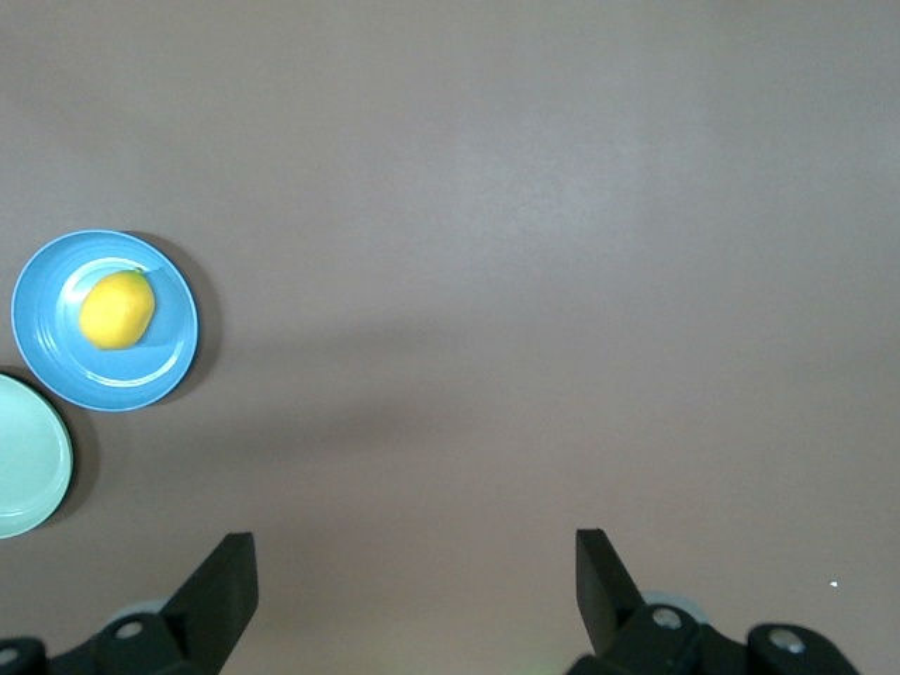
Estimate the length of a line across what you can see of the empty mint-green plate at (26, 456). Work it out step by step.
Physical size ≈ 15.5 cm
Edges: (37, 393), (37, 526)
Apparent size = 526 - 393 = 133 px
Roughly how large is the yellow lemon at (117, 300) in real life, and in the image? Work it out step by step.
Physical size ≈ 8.0 cm
Edges: (117, 272), (117, 349)
Apparent size = 349 - 272 = 77 px
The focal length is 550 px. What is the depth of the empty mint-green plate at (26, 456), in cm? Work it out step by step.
Distance = focal length · physical size / apparent size = 550 · 15.5 / 133 = 64.1 cm
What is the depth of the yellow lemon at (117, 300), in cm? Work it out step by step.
Distance = focal length · physical size / apparent size = 550 · 8.0 / 77 = 57.1 cm
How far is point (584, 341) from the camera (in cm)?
61.2
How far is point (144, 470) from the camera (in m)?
0.631
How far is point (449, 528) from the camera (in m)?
0.643
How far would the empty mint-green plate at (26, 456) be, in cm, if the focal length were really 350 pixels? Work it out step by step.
Distance = focal length · physical size / apparent size = 350 · 15.5 / 133 = 40.8 cm
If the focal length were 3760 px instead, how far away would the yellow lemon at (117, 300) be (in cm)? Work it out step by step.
Distance = focal length · physical size / apparent size = 3760 · 8.0 / 77 = 390.6 cm
